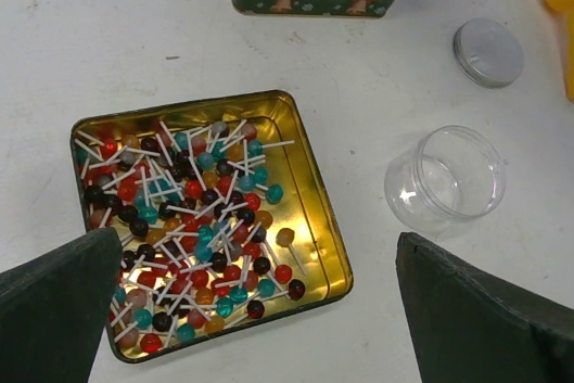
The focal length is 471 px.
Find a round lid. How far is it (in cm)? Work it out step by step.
Pixel: (487, 52)
Edge pixels: (461, 26), (515, 79)
Span in the image = √((515 − 461)² + (79 − 26)²) = 76 px
Real span ≈ 8.3 cm
Depth = focal length × real span / span in the image = 471 × 8.3 / 76 = 51.4 cm
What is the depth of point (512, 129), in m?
0.500
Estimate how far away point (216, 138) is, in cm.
38.9
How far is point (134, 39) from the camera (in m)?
0.418
